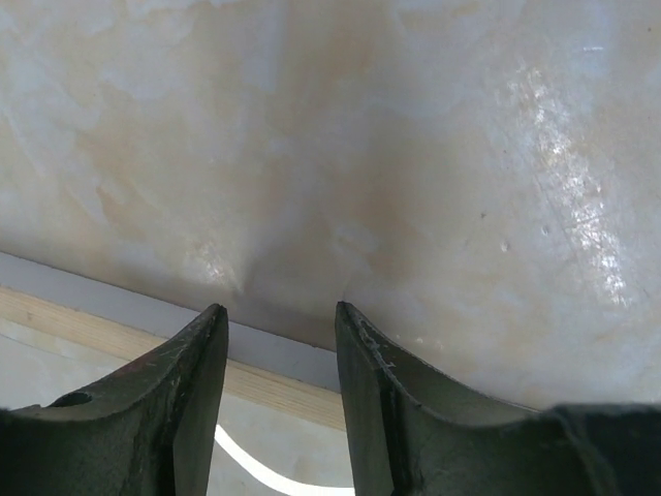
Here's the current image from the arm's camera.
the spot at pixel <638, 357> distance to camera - 13.8 cm.
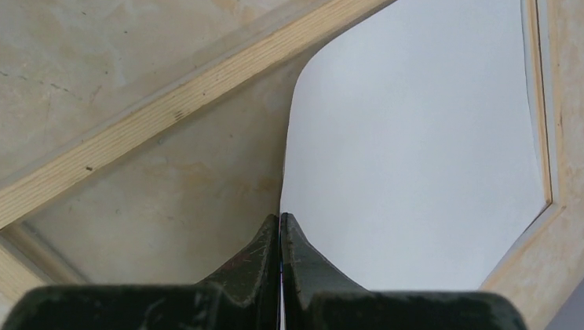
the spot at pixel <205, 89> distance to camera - 17.3 cm.
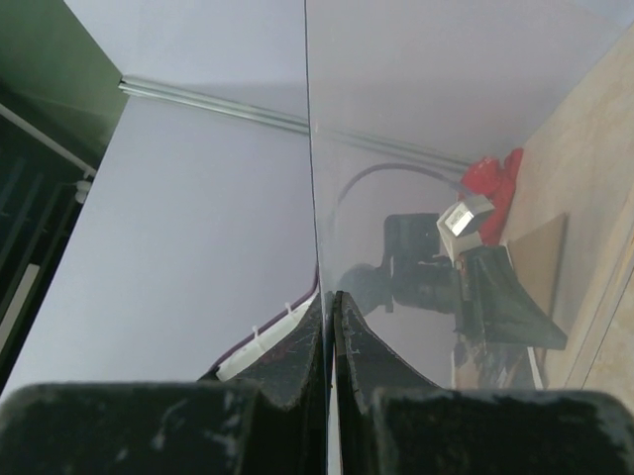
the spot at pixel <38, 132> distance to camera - 216.1 cm.
